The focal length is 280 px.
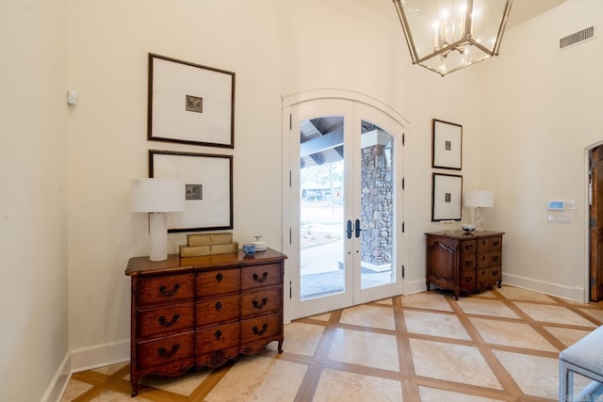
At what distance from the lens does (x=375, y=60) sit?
3.93 m

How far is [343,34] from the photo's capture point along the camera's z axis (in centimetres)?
366

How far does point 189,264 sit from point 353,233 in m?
2.19

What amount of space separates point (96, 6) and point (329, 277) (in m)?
3.61

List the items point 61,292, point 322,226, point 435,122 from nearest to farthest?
point 61,292 → point 322,226 → point 435,122

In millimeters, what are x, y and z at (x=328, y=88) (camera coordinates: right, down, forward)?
(339, -1417, 3521)

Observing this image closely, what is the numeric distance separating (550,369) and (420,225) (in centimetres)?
231

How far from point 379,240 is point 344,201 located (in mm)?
929

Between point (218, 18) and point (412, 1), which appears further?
point (218, 18)

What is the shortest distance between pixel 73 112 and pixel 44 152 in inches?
26.7

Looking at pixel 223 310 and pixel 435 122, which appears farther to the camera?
pixel 435 122

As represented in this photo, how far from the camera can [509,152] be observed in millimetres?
4781

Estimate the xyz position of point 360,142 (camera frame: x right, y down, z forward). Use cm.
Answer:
(80, -79, 379)

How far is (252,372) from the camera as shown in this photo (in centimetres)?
233

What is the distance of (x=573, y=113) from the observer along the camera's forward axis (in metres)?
4.04

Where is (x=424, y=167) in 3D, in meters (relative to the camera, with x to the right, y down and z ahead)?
(1.94, -0.54, 4.41)

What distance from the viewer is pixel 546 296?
4.21 m

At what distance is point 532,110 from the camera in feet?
14.7

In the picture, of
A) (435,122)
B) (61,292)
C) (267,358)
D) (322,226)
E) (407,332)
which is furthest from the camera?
(435,122)

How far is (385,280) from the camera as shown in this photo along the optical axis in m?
4.10

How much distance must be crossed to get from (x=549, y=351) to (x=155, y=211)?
3.74m

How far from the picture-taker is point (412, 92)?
428cm

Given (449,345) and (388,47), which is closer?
(449,345)
